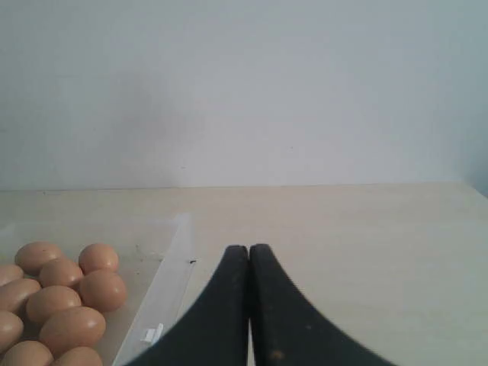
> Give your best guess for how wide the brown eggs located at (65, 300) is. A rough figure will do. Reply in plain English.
Measured across, the brown eggs located at (65, 300) comes to 3 centimetres.
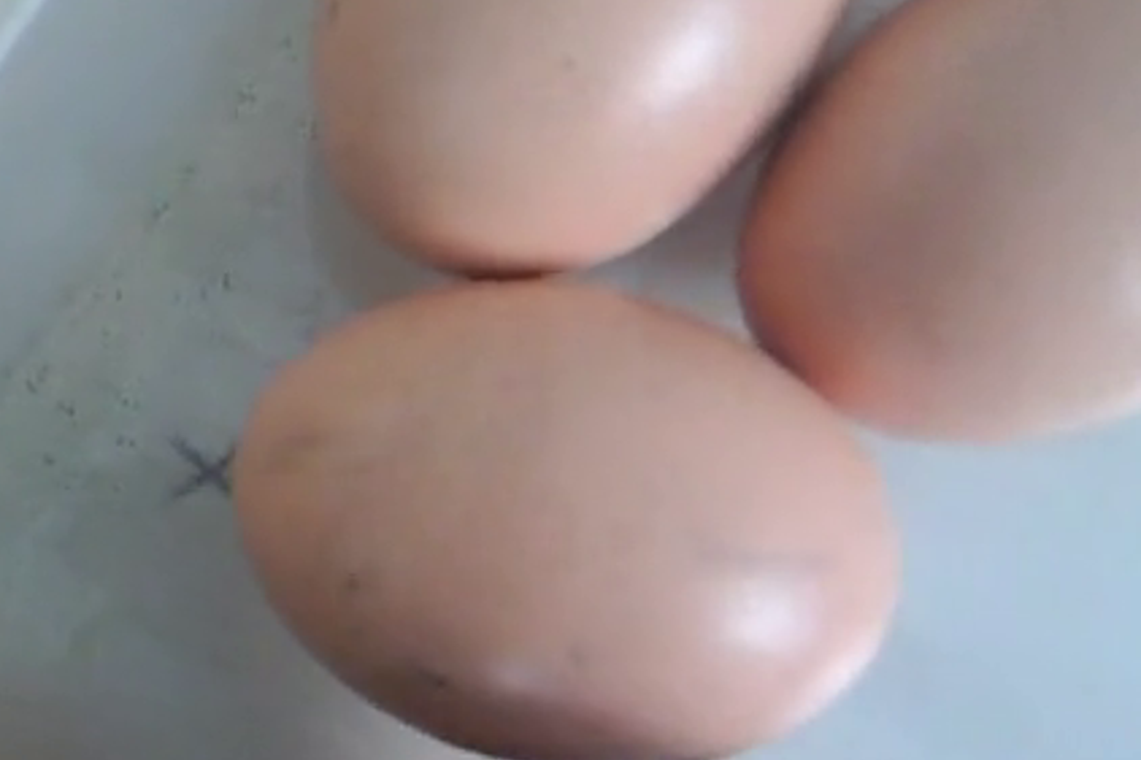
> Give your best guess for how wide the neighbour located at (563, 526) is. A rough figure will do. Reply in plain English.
Measured across, the neighbour located at (563, 526) comes to 4 centimetres.
